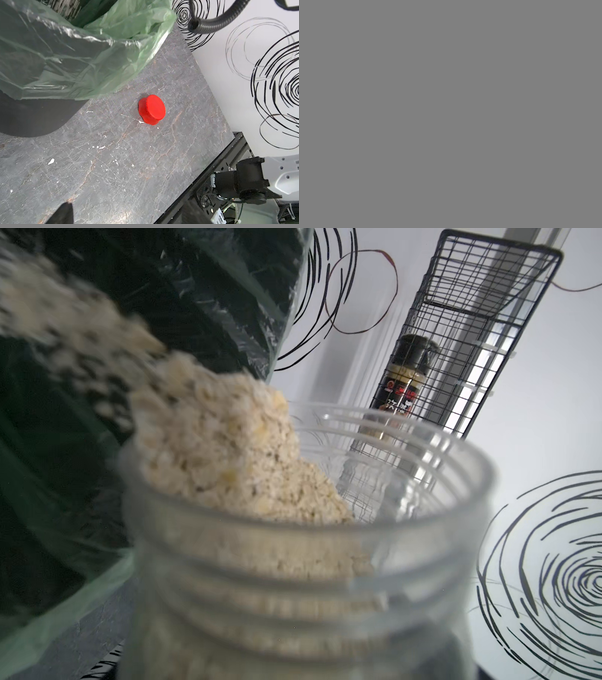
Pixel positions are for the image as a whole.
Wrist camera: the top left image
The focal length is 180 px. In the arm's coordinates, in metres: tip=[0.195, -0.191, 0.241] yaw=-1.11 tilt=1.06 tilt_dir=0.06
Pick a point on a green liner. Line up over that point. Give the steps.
Green liner: at (66, 55)
Where the gripper would land: (38, 204)
Gap right in the image ≈ -0.044 m (measured parallel to the ground, though from here the point appears right of the landing spot)
Gap up in the image ≈ 0.079 m
Image right, in the arm's axes = (cos(yaw), sin(yaw)) = (cos(-1.11), sin(-1.11)) = (0.445, -0.896)
Image up, in the arm's axes = (-sin(yaw), cos(yaw)) = (0.896, 0.445)
Move = gap right × image right + gap up × image up = -0.044 × (0.445, -0.896) + 0.079 × (0.896, 0.445) = (0.051, 0.075) m
New position = tip + move = (0.195, -0.191) + (0.051, 0.075) = (0.246, -0.116) m
Distance to move = √(0.051² + 0.075²) = 0.091 m
Already lined up (within 0.02 m)? 0.091 ≥ 0.02, so no
